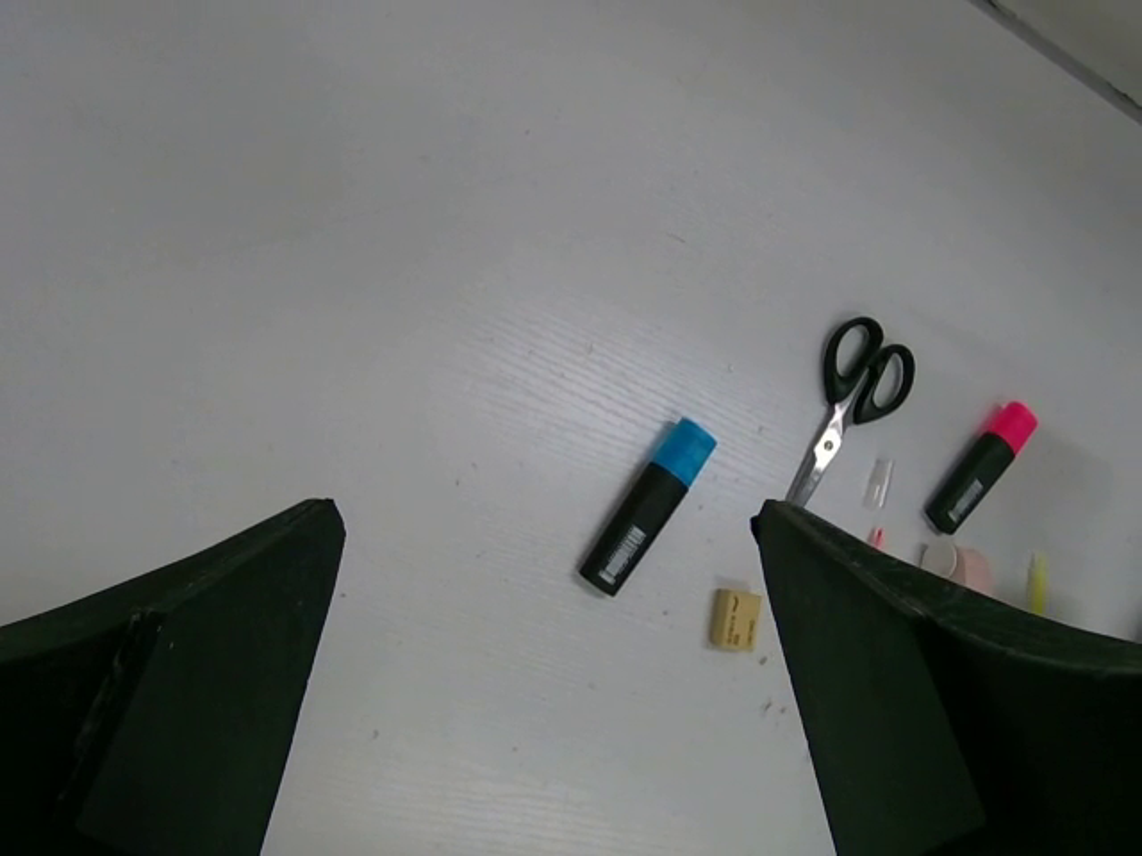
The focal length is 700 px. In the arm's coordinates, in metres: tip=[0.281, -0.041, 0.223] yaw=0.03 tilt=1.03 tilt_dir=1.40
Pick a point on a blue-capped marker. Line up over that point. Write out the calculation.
Blue-capped marker: at (675, 464)
Going straight down, the gripper lands at: (429, 515)
Offset right in the image ≈ 0.130 m
Offset up in the image ≈ 0.027 m
Image right, in the arm's axes = (cos(yaw), sin(yaw)) = (cos(0.03), sin(0.03)) = (1.000, 0.030)
Image up, in the arm's axes = (-sin(yaw), cos(yaw)) = (-0.030, 1.000)
Move = offset right * image right + offset up * image up = 0.130 * (1.000, 0.030) + 0.027 * (-0.030, 1.000) = (0.129, 0.031) m
New position = tip + move = (0.281, -0.041) + (0.129, 0.031) = (0.410, -0.010) m
Length of the move = sqrt(0.129^2 + 0.031^2) = 0.133 m
Lined up before moving (within 0.02 m)? 0.133 >= 0.02, so no
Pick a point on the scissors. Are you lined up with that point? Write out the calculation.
Scissors: at (850, 391)
Going straight down, the gripper lands at: (429, 515)
Offset right in the image ≈ 0.255 m
Offset up in the image ≈ 0.075 m
Image right, in the arm's axes = (cos(yaw), sin(yaw)) = (cos(0.03), sin(0.03)) = (1.000, 0.030)
Image up, in the arm's axes = (-sin(yaw), cos(yaw)) = (-0.030, 1.000)
Move = offset right * image right + offset up * image up = 0.255 * (1.000, 0.030) + 0.075 * (-0.030, 1.000) = (0.253, 0.083) m
New position = tip + move = (0.281, -0.041) + (0.253, 0.083) = (0.534, 0.042) m
Length of the move = sqrt(0.253^2 + 0.083^2) = 0.266 m
Lined up (within 0.02 m)? 0.266 >= 0.02, so no
